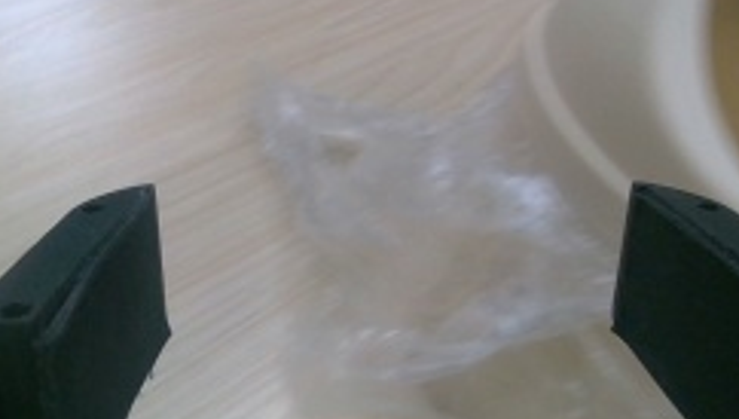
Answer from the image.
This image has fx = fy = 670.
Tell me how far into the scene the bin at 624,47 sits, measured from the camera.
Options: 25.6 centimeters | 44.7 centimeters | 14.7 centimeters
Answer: 14.7 centimeters
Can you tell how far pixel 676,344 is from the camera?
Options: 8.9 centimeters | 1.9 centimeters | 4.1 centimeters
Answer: 8.9 centimeters
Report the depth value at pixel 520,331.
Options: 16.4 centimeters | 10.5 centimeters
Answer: 16.4 centimeters
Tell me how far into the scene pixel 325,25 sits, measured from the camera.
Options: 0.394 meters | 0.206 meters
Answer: 0.394 meters
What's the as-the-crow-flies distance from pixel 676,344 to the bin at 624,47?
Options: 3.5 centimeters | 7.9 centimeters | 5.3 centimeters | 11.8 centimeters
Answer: 7.9 centimeters
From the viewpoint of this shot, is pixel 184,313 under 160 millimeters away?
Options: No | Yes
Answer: No
